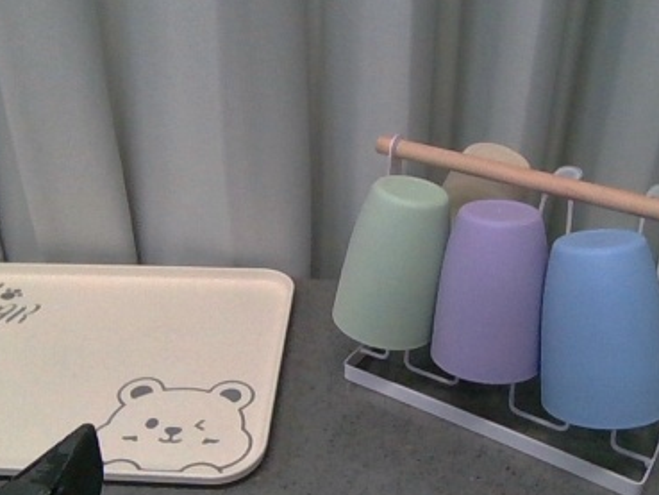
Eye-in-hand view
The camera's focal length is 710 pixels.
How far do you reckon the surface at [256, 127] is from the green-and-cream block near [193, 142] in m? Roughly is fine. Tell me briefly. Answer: This photo doesn't show any green-and-cream block.
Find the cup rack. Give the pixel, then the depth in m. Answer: [602, 193], 0.45 meters
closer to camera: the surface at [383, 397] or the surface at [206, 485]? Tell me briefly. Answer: Closer: the surface at [206, 485]
